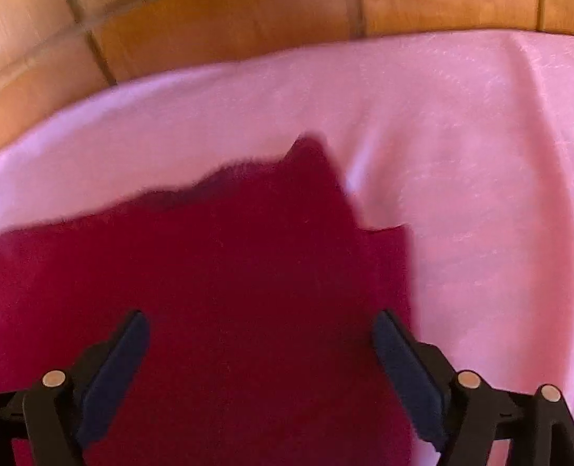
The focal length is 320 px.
**Question:** Checking: how far is the pink blanket at 523,166 from my camera right now? I need it in cm.
**Answer:** The camera is 18.3 cm from the pink blanket at 523,166.

**Question:** Checking: how far is point 388,131 from my camera right now? I need it in cm.
**Answer:** The camera is 23.0 cm from point 388,131.

**Question:** Checking: how far is point 381,137 from my camera right now? I need it in cm.
**Answer:** The camera is 22.7 cm from point 381,137.

**Question:** Checking: how far is point 339,97 from my camera right now? I need it in cm.
**Answer:** The camera is 27.3 cm from point 339,97.

**Question:** Checking: how far is point 368,385 from my camera right now? I need it in cm.
**Answer:** The camera is 12.5 cm from point 368,385.

